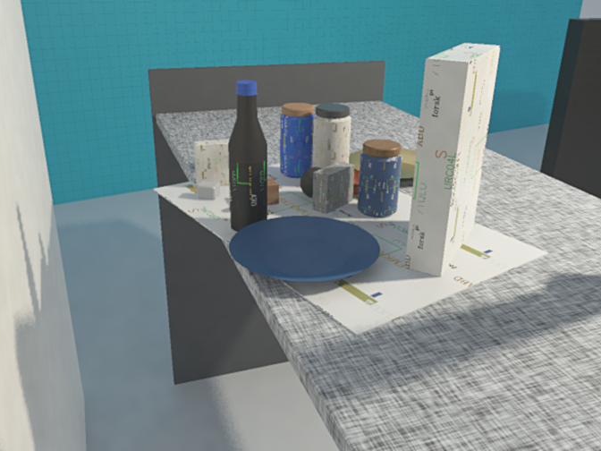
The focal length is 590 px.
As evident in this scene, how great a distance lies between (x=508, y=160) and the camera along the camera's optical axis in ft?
4.355

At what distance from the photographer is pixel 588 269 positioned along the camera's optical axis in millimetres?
849

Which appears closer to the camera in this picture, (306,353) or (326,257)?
(306,353)

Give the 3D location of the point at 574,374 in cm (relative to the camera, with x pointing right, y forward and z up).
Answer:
(29.1, 62.8, -15.8)

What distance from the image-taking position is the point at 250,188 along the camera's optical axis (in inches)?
35.68

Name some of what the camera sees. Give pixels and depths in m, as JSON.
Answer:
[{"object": "bottle", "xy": [247, 161], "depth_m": 0.889}, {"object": "jar", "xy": [379, 177], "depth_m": 0.970}, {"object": "plate", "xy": [304, 248], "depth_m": 0.881}]

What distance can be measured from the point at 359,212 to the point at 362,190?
1.85 inches

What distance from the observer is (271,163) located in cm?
127.7

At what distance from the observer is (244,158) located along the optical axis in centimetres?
88.7

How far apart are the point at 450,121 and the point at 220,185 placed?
525 millimetres

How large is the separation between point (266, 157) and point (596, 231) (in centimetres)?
55.6

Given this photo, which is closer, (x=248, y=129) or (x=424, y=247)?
(x=424, y=247)

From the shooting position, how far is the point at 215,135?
4.838ft

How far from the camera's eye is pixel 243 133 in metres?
0.879

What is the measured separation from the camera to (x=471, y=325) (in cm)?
71.1

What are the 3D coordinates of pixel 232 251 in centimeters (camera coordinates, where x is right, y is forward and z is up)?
(-9.5, 83.1, -3.7)

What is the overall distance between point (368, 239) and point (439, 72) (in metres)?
0.271
